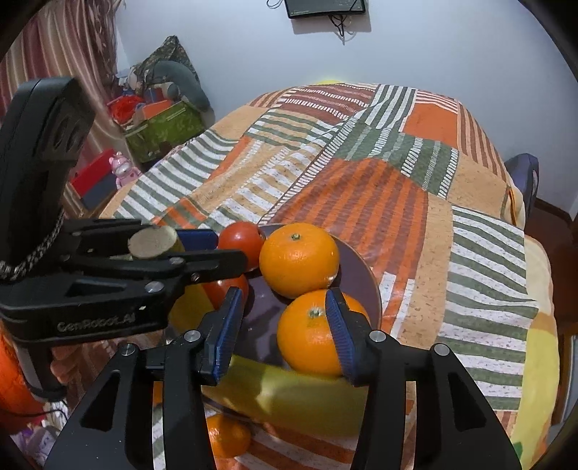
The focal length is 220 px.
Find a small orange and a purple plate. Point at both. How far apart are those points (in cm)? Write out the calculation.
Small orange: pixel (300, 255), depth ≈ 16.5 cm
Purple plate: pixel (257, 333), depth ≈ 17.4 cm
Difference in the image plane ≈ 7.5 cm
Depth difference = 17.4 − 16.5 = 0.9 cm
Distance = √(difference in the image plane² + depth difference²) = √(7.5² + 0.9²) = 7.6 cm
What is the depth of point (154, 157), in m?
1.26
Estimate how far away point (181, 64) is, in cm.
102.4
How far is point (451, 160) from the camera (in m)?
0.27
